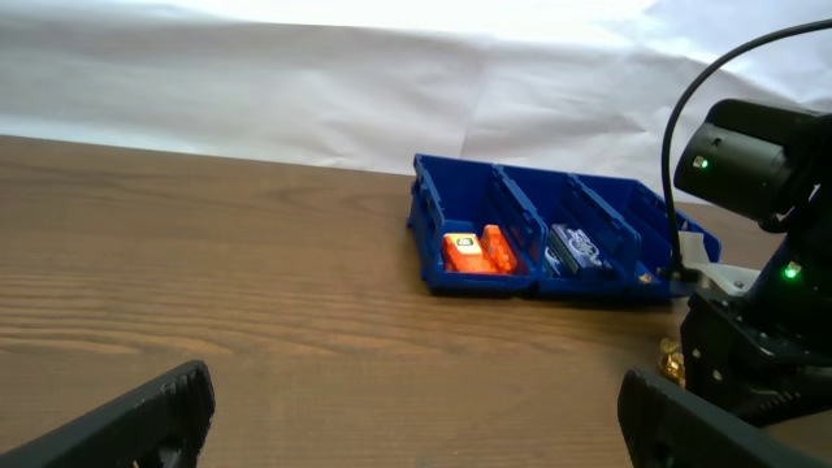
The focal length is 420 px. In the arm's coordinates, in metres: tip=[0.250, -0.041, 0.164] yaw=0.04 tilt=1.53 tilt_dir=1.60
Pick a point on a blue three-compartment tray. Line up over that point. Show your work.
Blue three-compartment tray: pixel (472, 194)
Spot straight below the gripper: below the picture
Gap right in the picture: about 0.076 m
Gap up in the picture: about 0.410 m
Picture right, in the arm's axes = (cos(yaw), sin(yaw)) = (cos(0.04), sin(0.04)) = (0.999, 0.040)
Picture up, in the arm's axes = (-sin(yaw), cos(yaw)) = (-0.040, 0.999)
Move = gap right * picture right + gap up * picture up = 0.076 * (0.999, 0.040) + 0.410 * (-0.040, 0.999) = (0.060, 0.413) m
New position = tip + move = (0.250, -0.041) + (0.060, 0.413) = (0.310, 0.372) m
Distance to move = sqrt(0.060^2 + 0.413^2) = 0.417 m
Lined up to begin with (within 0.02 m)? 0.417 >= 0.02, so no
